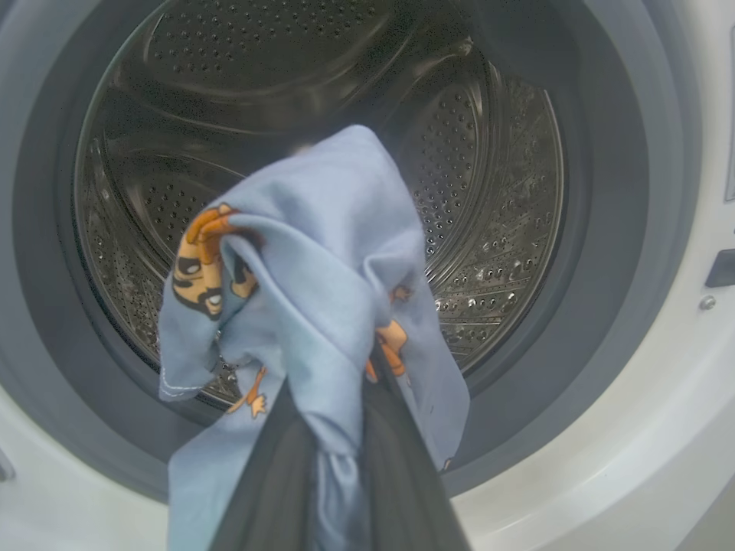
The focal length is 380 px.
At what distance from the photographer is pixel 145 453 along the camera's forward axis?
0.655ft

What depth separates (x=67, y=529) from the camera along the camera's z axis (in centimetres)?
19.4

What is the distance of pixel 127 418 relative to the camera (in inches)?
7.98

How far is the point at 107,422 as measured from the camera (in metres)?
0.188

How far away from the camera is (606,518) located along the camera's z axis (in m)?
0.253

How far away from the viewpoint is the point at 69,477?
184mm

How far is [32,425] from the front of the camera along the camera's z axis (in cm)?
16.6

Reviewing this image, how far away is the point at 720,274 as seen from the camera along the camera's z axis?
0.616ft
